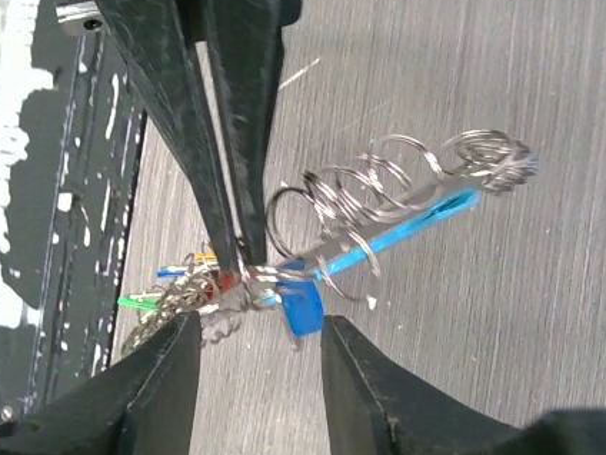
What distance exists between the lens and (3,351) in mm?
434

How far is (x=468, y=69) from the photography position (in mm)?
415

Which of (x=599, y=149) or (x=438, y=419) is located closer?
(x=438, y=419)

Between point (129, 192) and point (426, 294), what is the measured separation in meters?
0.238

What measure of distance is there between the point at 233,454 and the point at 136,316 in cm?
12.9

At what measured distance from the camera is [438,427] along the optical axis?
7.4 cm

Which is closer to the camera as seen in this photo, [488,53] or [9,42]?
[488,53]

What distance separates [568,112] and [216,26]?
0.345m

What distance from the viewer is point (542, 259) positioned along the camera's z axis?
1.316 ft

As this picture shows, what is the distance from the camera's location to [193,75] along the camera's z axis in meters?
0.137

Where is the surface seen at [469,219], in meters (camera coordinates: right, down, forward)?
(0.118, -0.005, 0.408)

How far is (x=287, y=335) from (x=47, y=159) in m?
0.237

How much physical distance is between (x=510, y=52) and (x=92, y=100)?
0.316 metres

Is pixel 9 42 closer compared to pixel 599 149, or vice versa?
pixel 599 149

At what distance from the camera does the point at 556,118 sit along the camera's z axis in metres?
0.407

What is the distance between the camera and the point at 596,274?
15.63 inches

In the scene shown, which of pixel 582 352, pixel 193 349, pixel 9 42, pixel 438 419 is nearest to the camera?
pixel 438 419

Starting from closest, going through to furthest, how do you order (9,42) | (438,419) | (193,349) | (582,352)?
(438,419)
(193,349)
(582,352)
(9,42)

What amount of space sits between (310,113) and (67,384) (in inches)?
11.16

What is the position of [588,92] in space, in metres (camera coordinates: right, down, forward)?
(0.198, -0.093, 0.406)

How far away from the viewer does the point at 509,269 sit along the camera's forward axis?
0.403 meters

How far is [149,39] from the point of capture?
0.425 feet

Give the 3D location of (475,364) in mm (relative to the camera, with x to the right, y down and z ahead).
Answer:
(122, 97, 401)
